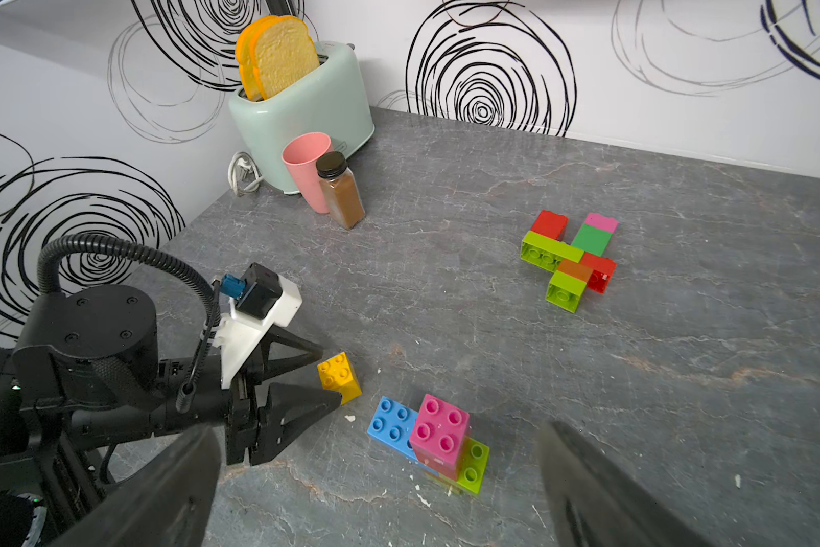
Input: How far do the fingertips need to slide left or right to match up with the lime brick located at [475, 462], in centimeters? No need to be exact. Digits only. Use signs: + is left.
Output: -7
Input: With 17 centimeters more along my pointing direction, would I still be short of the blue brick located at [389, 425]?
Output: no
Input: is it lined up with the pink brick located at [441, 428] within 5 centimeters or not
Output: no
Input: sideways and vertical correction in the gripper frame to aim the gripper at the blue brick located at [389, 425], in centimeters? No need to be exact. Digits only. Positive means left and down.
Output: [-1, 17]
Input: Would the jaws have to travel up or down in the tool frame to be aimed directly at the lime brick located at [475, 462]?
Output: down
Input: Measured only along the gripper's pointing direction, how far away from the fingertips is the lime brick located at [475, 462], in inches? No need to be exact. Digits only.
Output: 4
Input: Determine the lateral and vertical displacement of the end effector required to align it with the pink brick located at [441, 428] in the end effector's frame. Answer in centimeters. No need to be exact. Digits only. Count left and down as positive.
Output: [-4, 12]
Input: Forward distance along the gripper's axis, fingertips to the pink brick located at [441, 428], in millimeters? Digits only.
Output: 91
